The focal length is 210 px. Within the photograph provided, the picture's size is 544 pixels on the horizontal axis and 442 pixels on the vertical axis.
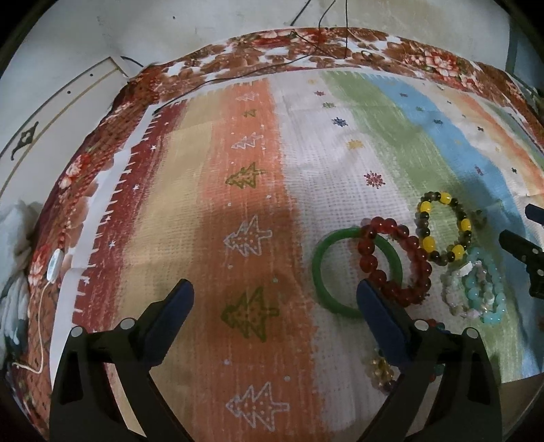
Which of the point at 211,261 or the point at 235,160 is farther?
the point at 235,160

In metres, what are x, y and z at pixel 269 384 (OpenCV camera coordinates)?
(-0.004, 0.106, 0.109)

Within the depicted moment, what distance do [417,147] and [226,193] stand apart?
0.822 feet

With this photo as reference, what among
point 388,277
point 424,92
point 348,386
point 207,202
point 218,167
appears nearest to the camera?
point 348,386

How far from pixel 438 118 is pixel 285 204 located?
34.7 centimetres

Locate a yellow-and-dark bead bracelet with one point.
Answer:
[427, 243]

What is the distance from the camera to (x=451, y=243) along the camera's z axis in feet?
0.478

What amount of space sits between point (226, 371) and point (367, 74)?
1.911 ft

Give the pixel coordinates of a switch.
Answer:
(54, 265)

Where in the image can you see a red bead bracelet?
(422, 262)

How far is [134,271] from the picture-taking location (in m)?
0.170

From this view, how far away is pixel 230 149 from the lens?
249mm

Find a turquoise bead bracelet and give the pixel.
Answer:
[493, 316]

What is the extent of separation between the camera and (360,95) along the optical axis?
1.007 feet

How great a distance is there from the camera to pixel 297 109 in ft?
0.938

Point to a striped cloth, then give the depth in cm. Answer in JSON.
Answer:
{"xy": [204, 211], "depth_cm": 19.9}

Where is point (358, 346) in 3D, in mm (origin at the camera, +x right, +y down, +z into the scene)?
(57, 83, 118)

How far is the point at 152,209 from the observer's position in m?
0.214

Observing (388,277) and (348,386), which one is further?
(388,277)

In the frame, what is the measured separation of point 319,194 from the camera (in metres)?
0.192

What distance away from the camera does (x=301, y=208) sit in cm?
18.6

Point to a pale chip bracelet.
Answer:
[451, 296]

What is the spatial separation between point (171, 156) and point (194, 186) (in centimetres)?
9.3
